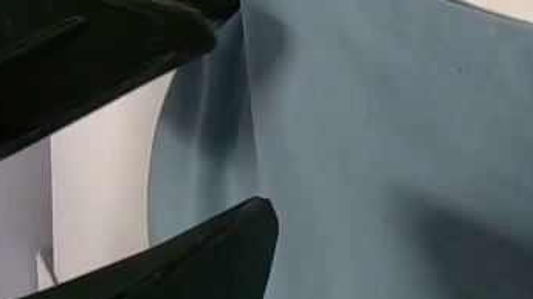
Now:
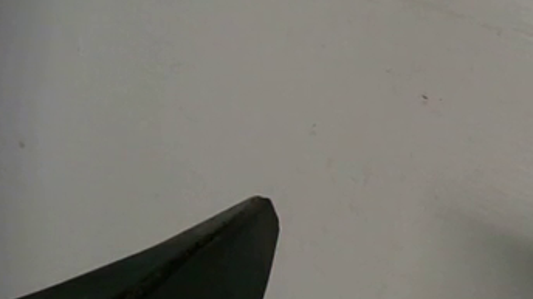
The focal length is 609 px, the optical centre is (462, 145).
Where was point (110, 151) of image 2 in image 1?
hidden
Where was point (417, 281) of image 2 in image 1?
out of view
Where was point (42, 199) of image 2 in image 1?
hidden
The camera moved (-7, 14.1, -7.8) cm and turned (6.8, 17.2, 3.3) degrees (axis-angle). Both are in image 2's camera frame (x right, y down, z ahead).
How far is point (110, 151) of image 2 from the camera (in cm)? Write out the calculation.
In image 1: hidden, so can't triangulate
Estimated depth ≈ 40.0 cm
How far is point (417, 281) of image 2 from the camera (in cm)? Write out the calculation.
In image 1: out of view, so can't triangulate
Estimated depth ≈ 29.0 cm
